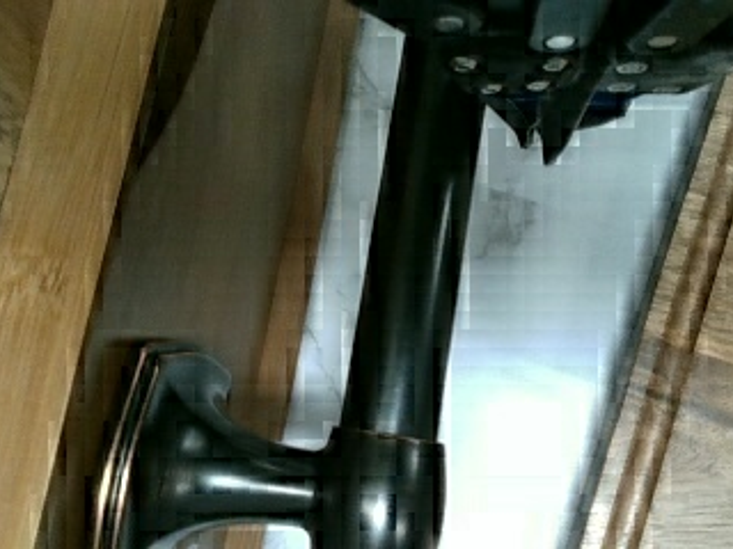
The range from the camera to the point at [582, 499] is 20.8 cm.
In camera coordinates, the point at [381, 122] has a depth of 23.7 cm.
The picture puts the point at [615, 161] at a depth of 22.8 cm.
